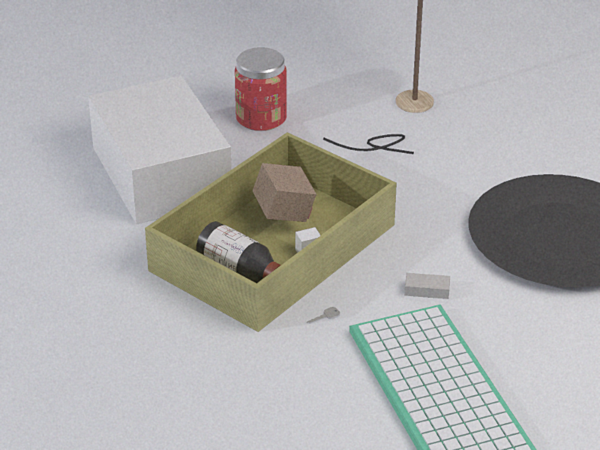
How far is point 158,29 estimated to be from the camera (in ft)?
8.53

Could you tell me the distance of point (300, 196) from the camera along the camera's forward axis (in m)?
2.09

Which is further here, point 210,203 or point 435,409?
point 210,203

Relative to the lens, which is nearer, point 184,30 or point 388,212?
point 388,212

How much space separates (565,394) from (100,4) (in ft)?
3.95

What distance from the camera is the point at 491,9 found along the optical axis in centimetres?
265.9

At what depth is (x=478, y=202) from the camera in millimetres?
2178

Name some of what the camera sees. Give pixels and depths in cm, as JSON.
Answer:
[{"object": "bottle", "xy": [235, 251], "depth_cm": 202.7}]

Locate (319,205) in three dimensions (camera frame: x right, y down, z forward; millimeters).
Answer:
(28, -28, 2192)

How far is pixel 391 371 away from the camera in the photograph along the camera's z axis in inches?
74.49

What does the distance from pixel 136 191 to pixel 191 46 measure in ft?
1.64

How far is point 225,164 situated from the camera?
2164 millimetres

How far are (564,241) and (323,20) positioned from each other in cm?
71.0

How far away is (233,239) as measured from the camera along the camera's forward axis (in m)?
2.04

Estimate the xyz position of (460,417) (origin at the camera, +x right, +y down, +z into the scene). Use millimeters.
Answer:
(195, 234, 1832)

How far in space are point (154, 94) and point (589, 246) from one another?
677mm

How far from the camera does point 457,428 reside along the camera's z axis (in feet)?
5.95

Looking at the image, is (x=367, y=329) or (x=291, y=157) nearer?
(x=367, y=329)
